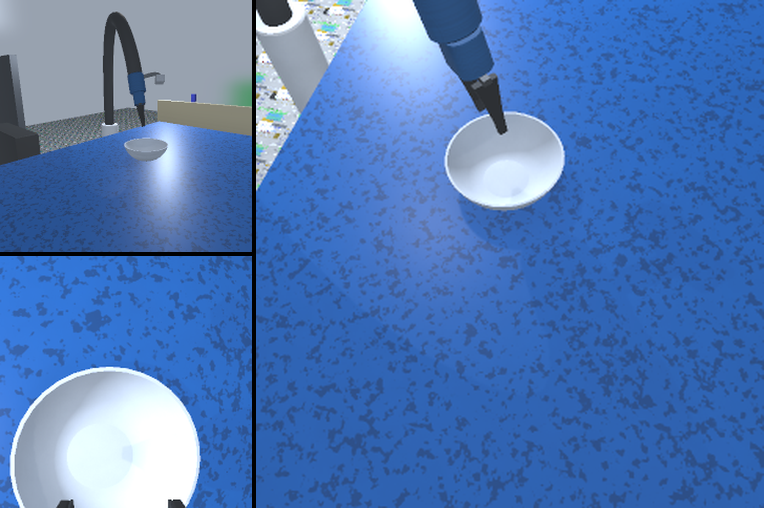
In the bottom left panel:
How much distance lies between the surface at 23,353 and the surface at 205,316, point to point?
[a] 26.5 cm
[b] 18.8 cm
b
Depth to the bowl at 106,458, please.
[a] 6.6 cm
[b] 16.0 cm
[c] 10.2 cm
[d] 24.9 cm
d
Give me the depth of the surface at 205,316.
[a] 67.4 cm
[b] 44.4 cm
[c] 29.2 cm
c
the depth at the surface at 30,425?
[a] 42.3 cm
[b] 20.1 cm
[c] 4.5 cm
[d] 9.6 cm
b
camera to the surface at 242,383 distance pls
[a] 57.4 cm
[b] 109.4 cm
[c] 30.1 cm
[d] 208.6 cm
c
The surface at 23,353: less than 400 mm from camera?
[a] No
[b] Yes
b
